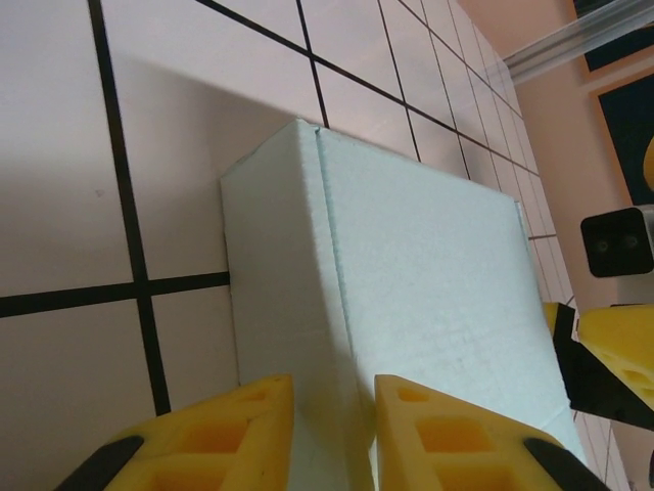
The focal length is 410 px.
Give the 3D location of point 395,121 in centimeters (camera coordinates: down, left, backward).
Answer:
(-7.9, -4.4, -25.1)

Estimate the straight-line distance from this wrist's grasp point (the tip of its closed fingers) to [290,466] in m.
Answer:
0.02

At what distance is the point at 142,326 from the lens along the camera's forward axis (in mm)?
99

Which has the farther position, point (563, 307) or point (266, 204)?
point (563, 307)

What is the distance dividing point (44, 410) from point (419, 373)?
0.09 metres

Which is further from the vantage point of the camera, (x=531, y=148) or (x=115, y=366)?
(x=531, y=148)

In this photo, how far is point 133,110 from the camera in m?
0.11

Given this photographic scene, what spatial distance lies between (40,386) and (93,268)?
0.03 metres

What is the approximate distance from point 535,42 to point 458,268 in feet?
2.37

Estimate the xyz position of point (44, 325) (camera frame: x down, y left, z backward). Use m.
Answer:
(0.016, 0.058, -0.083)

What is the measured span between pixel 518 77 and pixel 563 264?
34.7 centimetres

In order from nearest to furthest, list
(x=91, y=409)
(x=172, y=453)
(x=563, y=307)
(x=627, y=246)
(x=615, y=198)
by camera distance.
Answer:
(x=172, y=453)
(x=91, y=409)
(x=627, y=246)
(x=563, y=307)
(x=615, y=198)

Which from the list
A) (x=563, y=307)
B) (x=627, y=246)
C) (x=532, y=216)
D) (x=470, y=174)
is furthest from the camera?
(x=532, y=216)

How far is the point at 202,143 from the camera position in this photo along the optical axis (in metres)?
0.13

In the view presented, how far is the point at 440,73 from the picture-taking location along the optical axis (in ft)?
1.17

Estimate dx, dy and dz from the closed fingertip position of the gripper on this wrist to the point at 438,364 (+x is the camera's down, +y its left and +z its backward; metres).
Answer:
(0.000, -0.032, -0.025)

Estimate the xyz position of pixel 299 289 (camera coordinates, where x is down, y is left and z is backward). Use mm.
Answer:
(10, 6, -99)

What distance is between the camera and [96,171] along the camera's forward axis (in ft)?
0.33

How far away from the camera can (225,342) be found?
0.12 meters

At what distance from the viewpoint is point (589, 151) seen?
2.218 ft

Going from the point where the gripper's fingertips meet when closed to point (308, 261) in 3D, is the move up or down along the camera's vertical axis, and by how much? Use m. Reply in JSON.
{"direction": "up", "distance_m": 0.031}

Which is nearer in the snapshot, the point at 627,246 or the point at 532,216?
the point at 627,246

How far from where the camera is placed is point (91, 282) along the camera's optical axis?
0.09 metres

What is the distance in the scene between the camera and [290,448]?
9.1 cm

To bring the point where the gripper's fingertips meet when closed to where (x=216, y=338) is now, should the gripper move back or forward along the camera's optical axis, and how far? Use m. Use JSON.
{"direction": "forward", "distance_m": 0.021}
